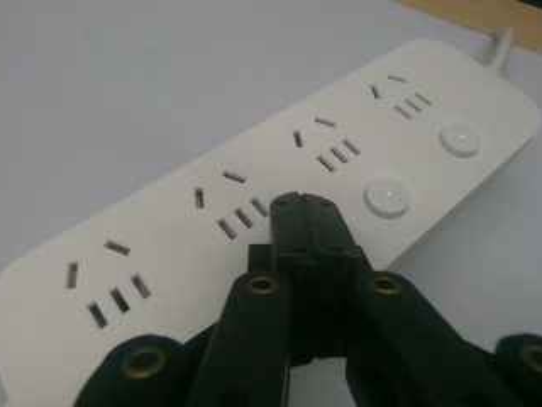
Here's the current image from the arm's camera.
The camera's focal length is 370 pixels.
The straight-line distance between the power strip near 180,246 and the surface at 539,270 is 0.143 m.
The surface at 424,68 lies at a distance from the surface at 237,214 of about 0.106 m.
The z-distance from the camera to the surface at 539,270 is 0.152 m.
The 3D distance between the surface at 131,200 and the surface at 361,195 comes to 0.076 m.
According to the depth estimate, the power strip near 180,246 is 0.109 m from the camera.
